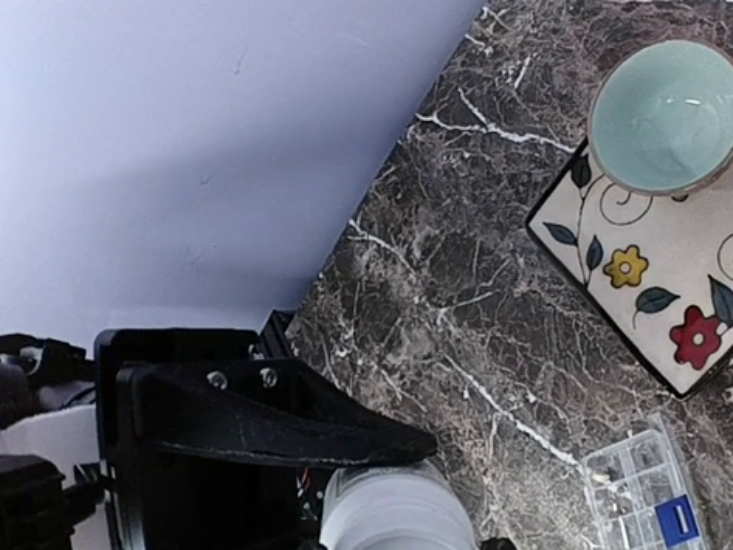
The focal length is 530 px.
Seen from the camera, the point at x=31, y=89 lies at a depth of 49.3 cm.
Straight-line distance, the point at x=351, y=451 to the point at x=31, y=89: 58.4 cm.
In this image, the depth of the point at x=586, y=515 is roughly 34.1 cm.
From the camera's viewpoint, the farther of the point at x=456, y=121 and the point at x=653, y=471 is the point at x=456, y=121.
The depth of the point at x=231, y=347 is 17.8 cm.
